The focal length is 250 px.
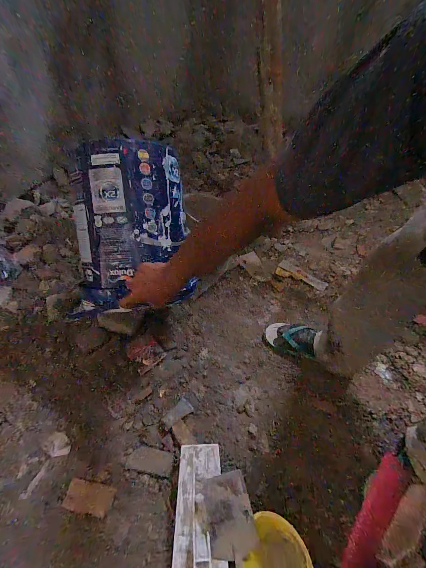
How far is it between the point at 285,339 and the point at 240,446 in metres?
0.34

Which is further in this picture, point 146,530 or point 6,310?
point 6,310

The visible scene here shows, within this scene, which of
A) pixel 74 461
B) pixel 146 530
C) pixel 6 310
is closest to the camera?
pixel 146 530

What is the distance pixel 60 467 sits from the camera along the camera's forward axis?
0.56 m

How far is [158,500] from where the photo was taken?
0.54 metres

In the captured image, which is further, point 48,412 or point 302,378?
point 302,378

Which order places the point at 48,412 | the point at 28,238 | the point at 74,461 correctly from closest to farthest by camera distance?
the point at 74,461 → the point at 48,412 → the point at 28,238

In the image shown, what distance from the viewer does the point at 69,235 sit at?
3.385ft

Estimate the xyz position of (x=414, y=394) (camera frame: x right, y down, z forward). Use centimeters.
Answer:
(59.3, 32.4, 72.6)

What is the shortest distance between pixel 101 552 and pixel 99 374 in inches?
14.18

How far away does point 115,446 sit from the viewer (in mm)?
588

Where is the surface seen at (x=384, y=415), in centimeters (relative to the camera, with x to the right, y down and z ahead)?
(46.9, 35.8, 67.5)

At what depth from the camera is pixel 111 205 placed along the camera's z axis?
536 mm

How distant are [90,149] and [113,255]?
22.3 centimetres

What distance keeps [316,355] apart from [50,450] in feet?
2.49

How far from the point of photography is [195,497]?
0.51 m

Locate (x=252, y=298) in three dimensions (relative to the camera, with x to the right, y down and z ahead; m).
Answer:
(0.148, 0.056, 0.937)

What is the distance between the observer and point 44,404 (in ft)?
2.09

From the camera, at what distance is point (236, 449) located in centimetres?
60.4

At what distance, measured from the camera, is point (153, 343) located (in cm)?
77.3

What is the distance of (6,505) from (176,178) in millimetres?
808

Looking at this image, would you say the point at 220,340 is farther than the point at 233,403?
Yes

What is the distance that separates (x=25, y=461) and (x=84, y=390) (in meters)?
0.18
